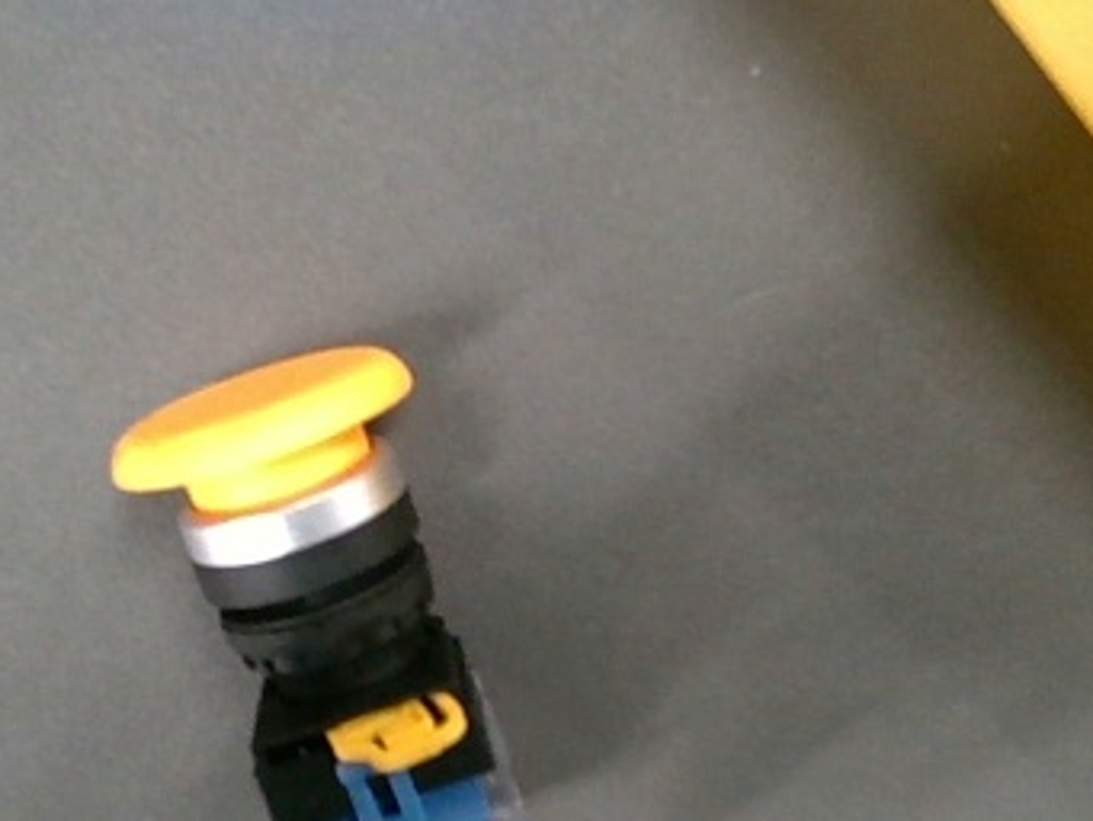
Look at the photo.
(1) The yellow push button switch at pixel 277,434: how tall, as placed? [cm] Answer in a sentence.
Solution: It's 3.3 centimetres tall.
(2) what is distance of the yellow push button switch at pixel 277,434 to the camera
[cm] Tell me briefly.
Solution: Roughly 14.1 centimetres from the viewpoint.
